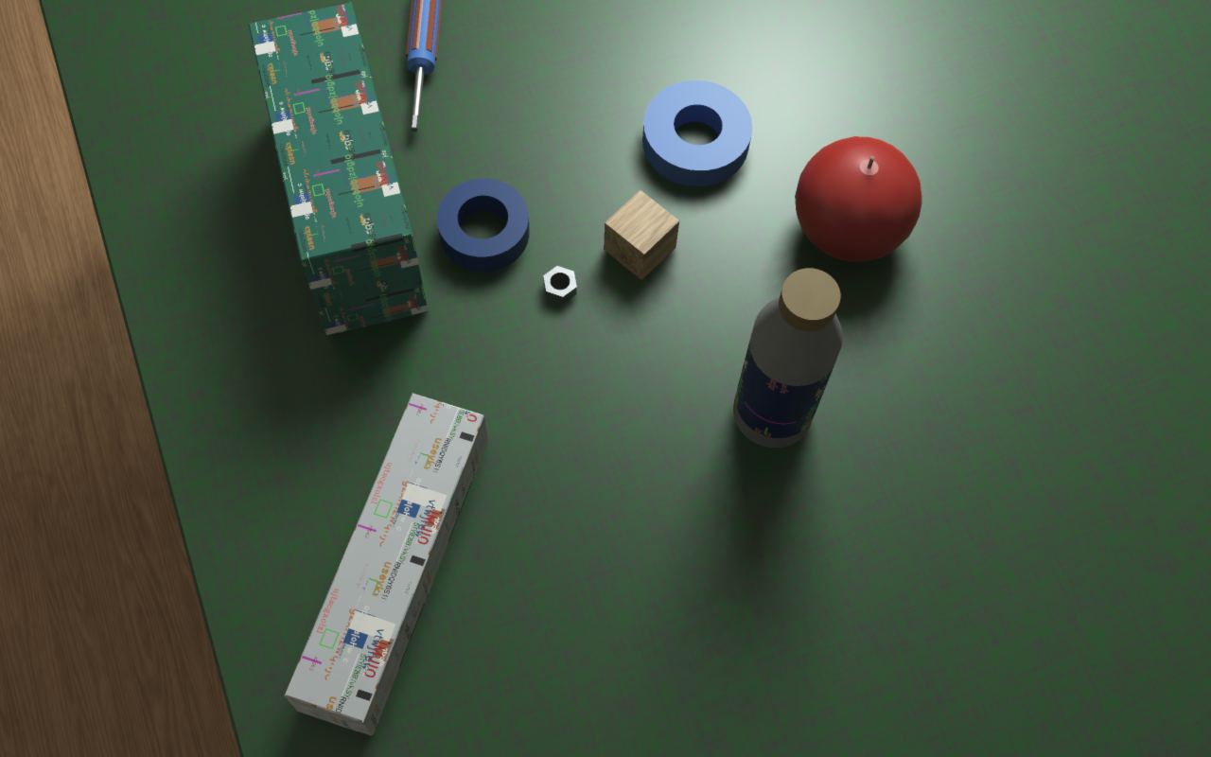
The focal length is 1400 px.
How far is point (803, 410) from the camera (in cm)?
79.0
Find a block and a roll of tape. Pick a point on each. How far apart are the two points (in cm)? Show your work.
Block: pixel (640, 235), depth ≈ 85.9 cm
Roll of tape: pixel (477, 202), depth ≈ 89.0 cm
Gap in the image plane ≈ 10.6 cm
Depth gap = 89.0 − 85.9 = 3.1 cm
Distance = √(gap in the image plane² + depth gap²) = √(10.6² + 3.1²) = 11.0 cm
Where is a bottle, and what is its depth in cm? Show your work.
Position in the image: (789, 360)
Opposite edges: (750, 342), (831, 373)
Size in pixels = √((831 − 750)² + (373 − 342)²) = 87 px
Actual size ≈ 4.7 cm
Depth = focal length × actual size / size in pixels = 1400 × 4.7 / 87 = 75.6 cm
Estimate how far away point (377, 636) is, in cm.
74.2
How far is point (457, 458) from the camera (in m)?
0.786
